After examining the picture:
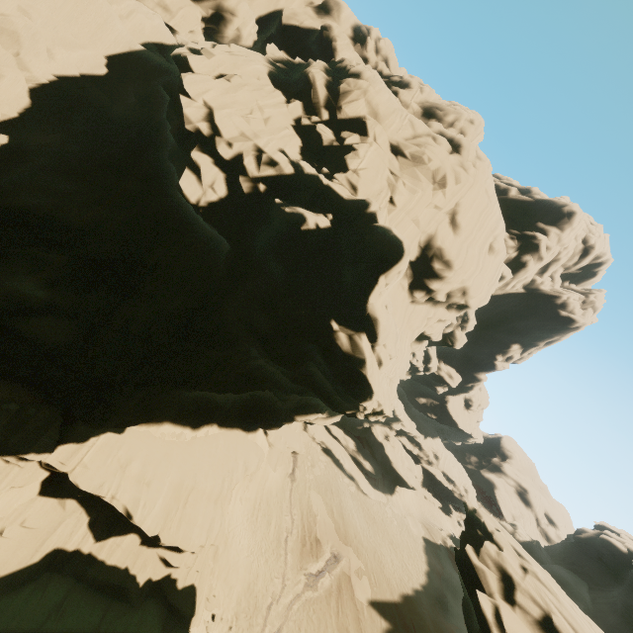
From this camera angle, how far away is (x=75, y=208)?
13.5 metres

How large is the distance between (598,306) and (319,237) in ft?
172

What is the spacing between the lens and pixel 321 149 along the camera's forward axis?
59.0ft

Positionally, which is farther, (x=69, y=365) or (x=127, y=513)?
(x=127, y=513)

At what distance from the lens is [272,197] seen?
1403 centimetres

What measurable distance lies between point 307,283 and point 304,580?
27.0 metres

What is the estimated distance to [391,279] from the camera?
1173cm

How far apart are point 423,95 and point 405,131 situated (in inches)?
555

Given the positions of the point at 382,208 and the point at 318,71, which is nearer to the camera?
the point at 382,208

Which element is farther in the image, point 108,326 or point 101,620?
point 101,620

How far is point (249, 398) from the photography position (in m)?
28.0

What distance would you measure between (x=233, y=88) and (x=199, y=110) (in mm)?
3650

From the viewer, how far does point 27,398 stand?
16.1 metres

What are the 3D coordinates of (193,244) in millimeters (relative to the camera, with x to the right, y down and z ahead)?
(-6012, -3501, 15453)

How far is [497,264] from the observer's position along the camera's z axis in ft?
86.1

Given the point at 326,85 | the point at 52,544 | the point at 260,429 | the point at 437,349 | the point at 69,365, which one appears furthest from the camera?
the point at 437,349

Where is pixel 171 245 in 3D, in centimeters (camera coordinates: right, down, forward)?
(-698, -341, 1525)

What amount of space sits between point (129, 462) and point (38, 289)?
36.7 feet

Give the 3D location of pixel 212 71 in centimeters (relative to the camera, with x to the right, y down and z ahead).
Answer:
(-549, -1287, 1664)

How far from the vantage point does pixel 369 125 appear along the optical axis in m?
19.7

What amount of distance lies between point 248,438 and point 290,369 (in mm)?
20789

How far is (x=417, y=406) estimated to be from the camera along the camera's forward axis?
2260 inches

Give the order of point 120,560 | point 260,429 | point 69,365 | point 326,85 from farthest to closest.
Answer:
point 260,429 → point 326,85 → point 120,560 → point 69,365
